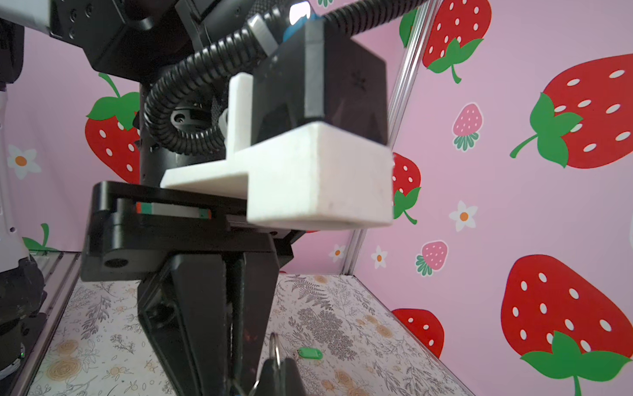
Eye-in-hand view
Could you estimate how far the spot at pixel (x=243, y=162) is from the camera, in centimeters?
About 8.1 cm

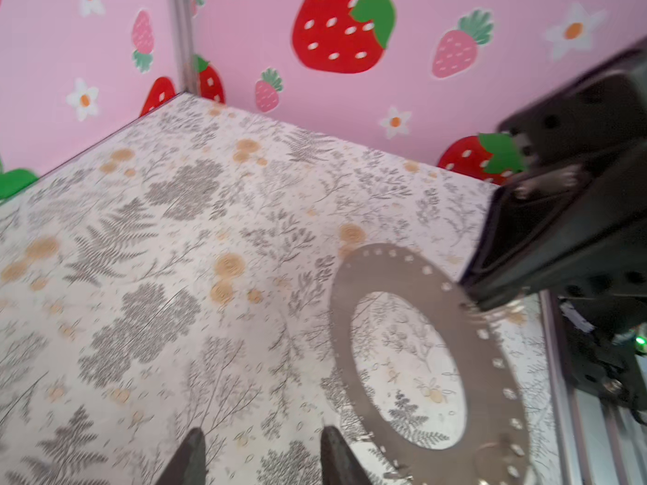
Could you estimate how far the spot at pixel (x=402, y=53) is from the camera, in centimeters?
About 60.3 cm

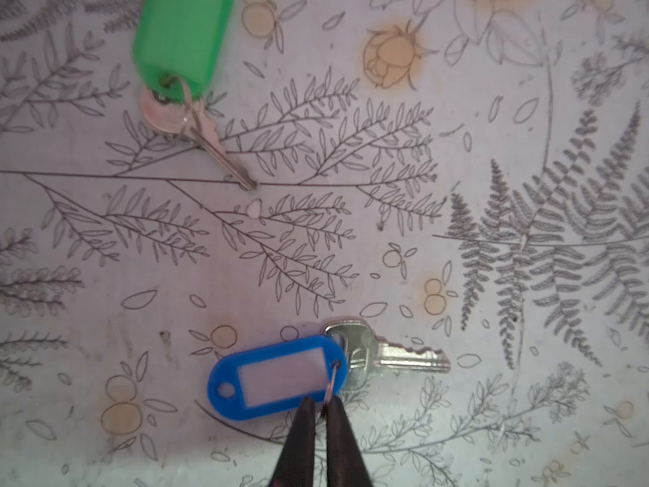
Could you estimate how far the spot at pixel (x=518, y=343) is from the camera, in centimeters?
About 11.1 cm

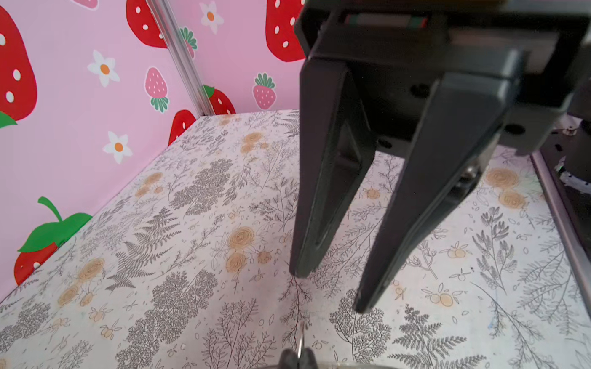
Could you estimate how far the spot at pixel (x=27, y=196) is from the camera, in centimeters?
About 48.3 cm

